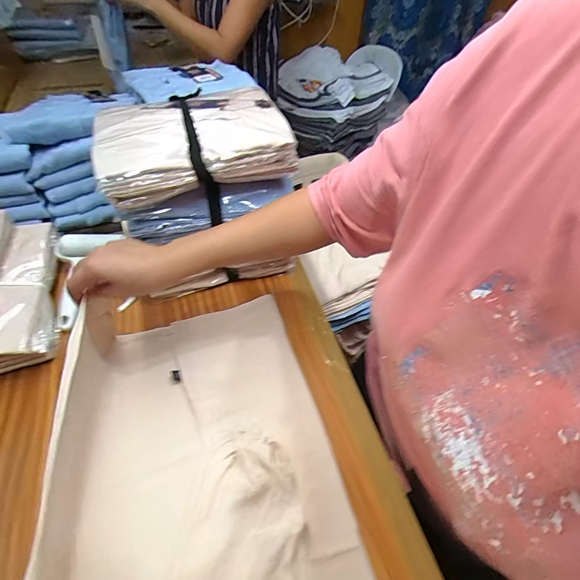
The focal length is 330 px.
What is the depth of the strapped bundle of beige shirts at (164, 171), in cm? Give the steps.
Opposite edges: (94, 175), (289, 123)
Physical span ≈ 28.5 cm
Span in pixels = sqrt((289 - 94)^2 + (175 - 123)^2) = 202 px
Distance = focal length * physical span / span in pixels = 330 * 28.5 / 202 = 46.6 cm
